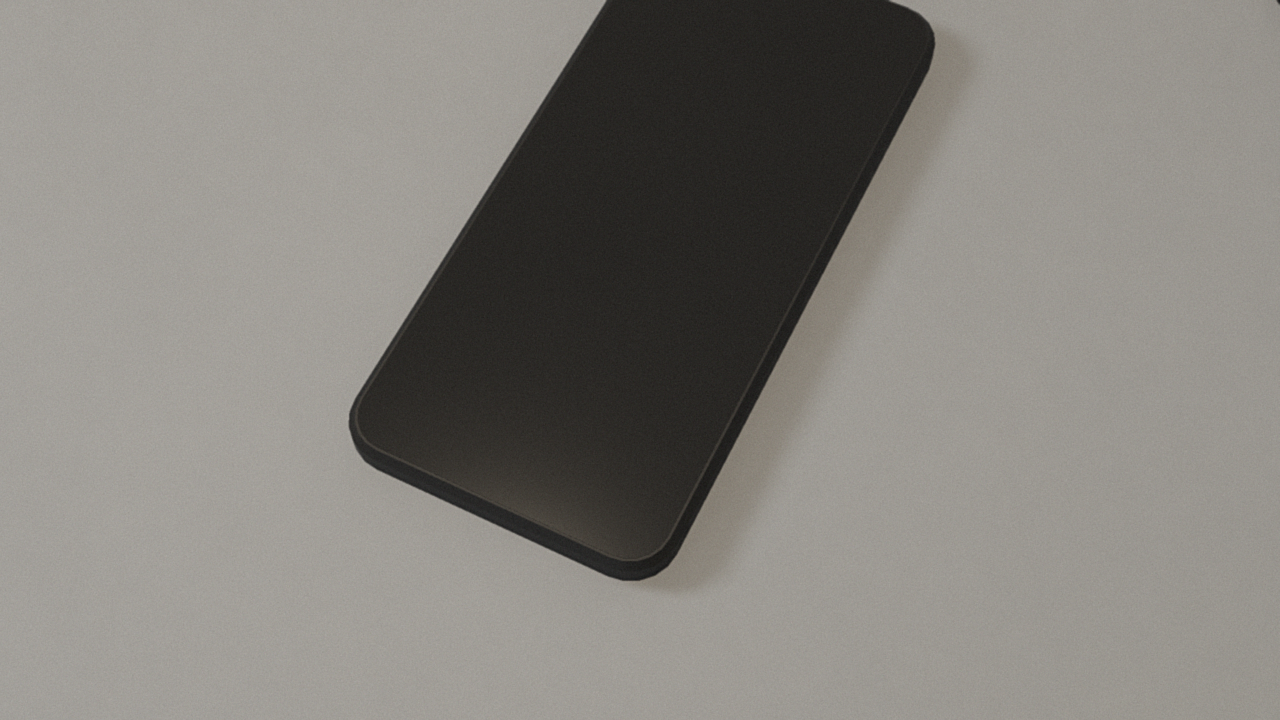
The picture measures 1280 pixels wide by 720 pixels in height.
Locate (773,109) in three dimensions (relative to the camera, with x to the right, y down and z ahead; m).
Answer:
(0.028, -0.053, 0.389)

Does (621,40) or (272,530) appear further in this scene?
(621,40)

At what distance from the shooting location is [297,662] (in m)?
0.343

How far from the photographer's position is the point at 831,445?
36.1 centimetres

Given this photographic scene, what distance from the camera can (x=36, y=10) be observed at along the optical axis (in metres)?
0.416

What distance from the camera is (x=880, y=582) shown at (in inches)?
13.70

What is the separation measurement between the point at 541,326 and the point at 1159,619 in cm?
13.1

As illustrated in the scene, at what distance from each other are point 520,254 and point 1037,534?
0.384 feet

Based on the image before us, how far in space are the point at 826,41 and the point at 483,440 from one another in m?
0.118

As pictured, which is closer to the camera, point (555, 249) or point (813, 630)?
point (813, 630)

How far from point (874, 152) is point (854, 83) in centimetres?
1.8

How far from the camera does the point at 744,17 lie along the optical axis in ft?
1.314

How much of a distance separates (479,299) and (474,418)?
0.087 ft

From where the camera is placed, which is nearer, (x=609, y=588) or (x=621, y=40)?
(x=609, y=588)

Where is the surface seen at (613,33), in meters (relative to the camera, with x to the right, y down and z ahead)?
(-0.006, -0.071, 0.399)

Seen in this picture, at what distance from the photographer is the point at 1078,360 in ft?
1.210

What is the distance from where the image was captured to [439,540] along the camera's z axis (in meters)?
0.354

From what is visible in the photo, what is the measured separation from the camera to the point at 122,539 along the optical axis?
1.166 ft

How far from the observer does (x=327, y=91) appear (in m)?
0.404

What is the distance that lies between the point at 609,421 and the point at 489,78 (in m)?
0.093

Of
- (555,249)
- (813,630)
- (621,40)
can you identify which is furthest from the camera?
(621,40)

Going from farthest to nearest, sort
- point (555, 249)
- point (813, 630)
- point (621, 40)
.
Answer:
point (621, 40)
point (555, 249)
point (813, 630)

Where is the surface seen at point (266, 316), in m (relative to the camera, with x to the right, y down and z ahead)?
(-0.077, -0.009, 0.378)
